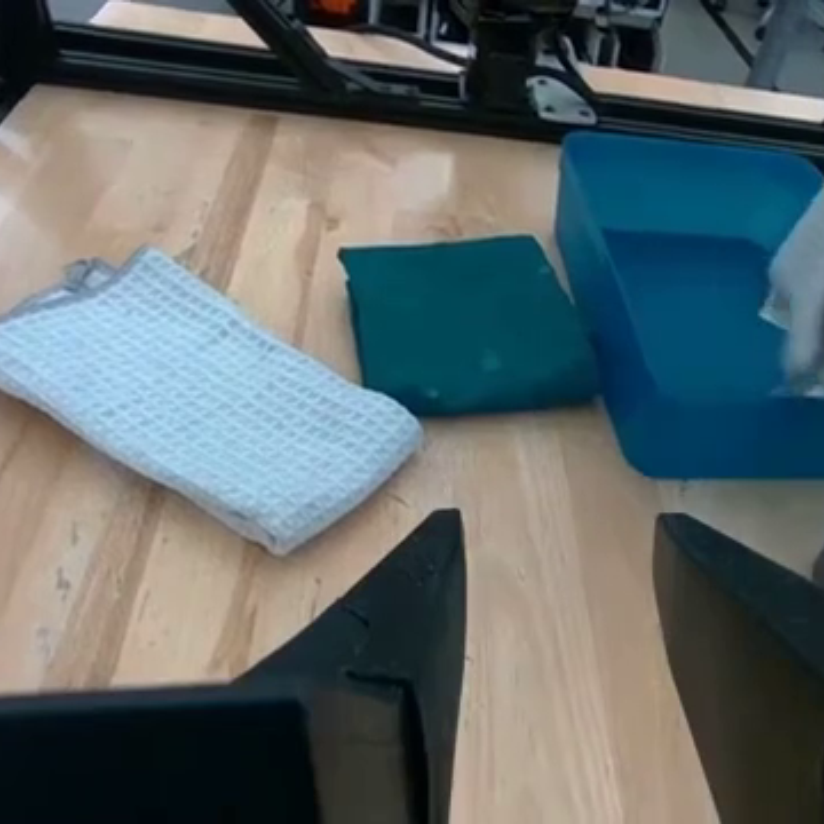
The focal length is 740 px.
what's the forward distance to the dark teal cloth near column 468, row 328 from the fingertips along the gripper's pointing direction Still 12 inches.
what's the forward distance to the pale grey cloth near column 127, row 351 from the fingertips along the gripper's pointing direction Still 10 inches.
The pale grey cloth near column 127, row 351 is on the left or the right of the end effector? Going by the photo, left.
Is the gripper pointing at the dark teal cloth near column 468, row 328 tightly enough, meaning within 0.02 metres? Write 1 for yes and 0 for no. 0
